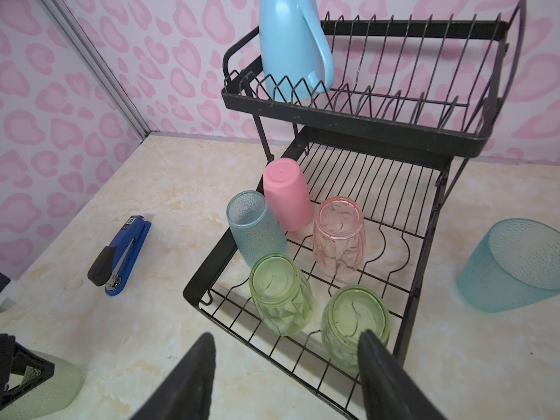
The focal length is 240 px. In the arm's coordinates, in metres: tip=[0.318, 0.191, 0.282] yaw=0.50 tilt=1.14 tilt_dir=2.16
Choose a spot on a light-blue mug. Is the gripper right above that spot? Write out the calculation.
Light-blue mug: pixel (296, 53)
Spot straight below the gripper: (322, 389)
Gap right in the picture ~ 0.019 m, ignoring height (the point only appears left of the landing spot because of the viewpoint)
Gap up in the picture ~ 0.285 m
Picture right, in the arm's axes = (cos(yaw), sin(yaw)) = (cos(0.50), sin(0.50)) = (0.878, 0.479)
Picture up, in the arm's axes = (-sin(yaw), cos(yaw)) = (-0.479, 0.878)
Move = gap right * picture right + gap up * picture up = 0.019 * (0.878, 0.479) + 0.285 * (-0.479, 0.878) = (-0.120, 0.259) m
New position = tip + move = (0.318, 0.191) + (-0.120, 0.259) = (0.198, 0.450) m
Length of the move = sqrt((-0.120)**2 + 0.259**2) = 0.285 m
Lined up (within 0.02 m)? 0.285 >= 0.02, so no
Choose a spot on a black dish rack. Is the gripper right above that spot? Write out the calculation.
Black dish rack: pixel (382, 136)
Spot straight below the gripper: (322, 389)
Gap right in the picture ~ 0.083 m
Gap up in the picture ~ 0.153 m
Picture right, in the arm's axes = (cos(yaw), sin(yaw)) = (cos(0.50), sin(0.50)) = (0.878, 0.479)
Picture up, in the arm's axes = (-sin(yaw), cos(yaw)) = (-0.479, 0.878)
Move = gap right * picture right + gap up * picture up = 0.083 * (0.878, 0.479) + 0.153 * (-0.479, 0.878) = (0.000, 0.174) m
New position = tip + move = (0.318, 0.191) + (0.000, 0.174) = (0.318, 0.365) m
Length of the move = sqrt(0.000**2 + 0.174**2) = 0.174 m
Lined up (within 0.02 m)? 0.174 >= 0.02, so no
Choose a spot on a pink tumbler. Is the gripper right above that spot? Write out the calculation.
Pink tumbler: pixel (284, 184)
Spot straight below the gripper: (322, 389)
Gap right in the picture ~ -0.021 m
Gap up in the picture ~ 0.220 m
Picture right, in the arm's axes = (cos(yaw), sin(yaw)) = (cos(0.50), sin(0.50)) = (0.878, 0.479)
Picture up, in the arm's axes = (-sin(yaw), cos(yaw)) = (-0.479, 0.878)
Move = gap right * picture right + gap up * picture up = -0.021 * (0.878, 0.479) + 0.220 * (-0.479, 0.878) = (-0.124, 0.183) m
New position = tip + move = (0.318, 0.191) + (-0.124, 0.183) = (0.194, 0.374) m
Length of the move = sqrt((-0.124)**2 + 0.183**2) = 0.221 m
Lined up (within 0.02 m)? 0.221 >= 0.02, so no
